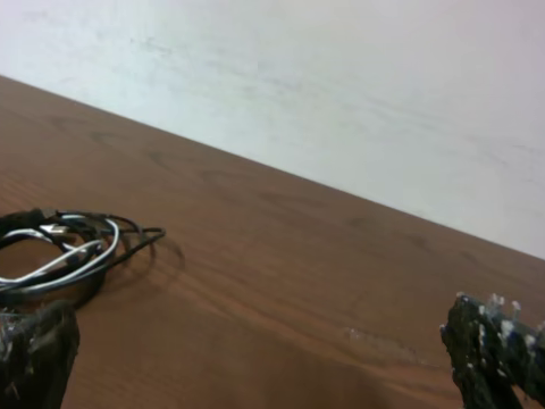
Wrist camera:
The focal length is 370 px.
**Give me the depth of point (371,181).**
It's roughly 24.1 in from the lens.

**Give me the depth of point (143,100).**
It's roughly 26.3 in from the lens.

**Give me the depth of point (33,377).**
It's roughly 3.0 in from the lens.

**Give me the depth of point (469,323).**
It's roughly 3.4 in from the lens.

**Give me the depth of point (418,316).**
It's roughly 15.9 in from the lens.

